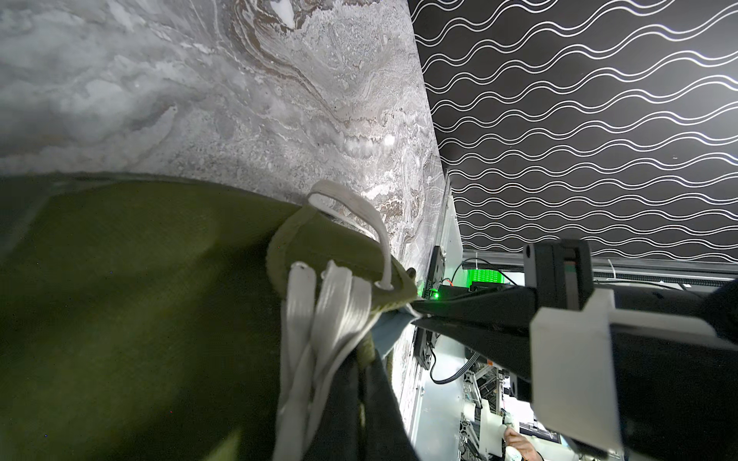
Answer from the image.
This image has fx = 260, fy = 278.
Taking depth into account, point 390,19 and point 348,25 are 11.7 cm apart.
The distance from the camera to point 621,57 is 37.7 cm.
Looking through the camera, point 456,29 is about 42.9 cm away.
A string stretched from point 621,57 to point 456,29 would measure 24.0 cm.
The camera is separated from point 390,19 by 31.5 cm.
